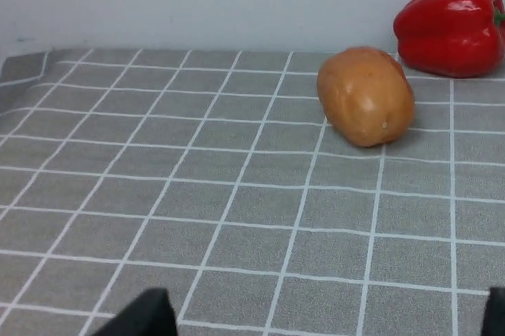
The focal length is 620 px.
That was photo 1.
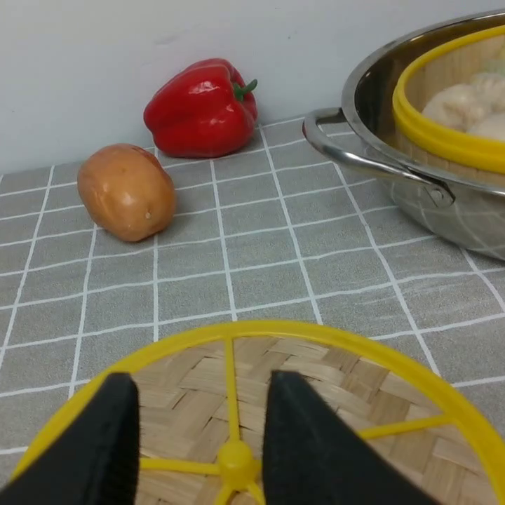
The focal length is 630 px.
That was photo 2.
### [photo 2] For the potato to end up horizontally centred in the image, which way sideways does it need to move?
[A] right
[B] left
[A] right

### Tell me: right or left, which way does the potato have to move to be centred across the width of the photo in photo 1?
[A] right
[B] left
[B] left

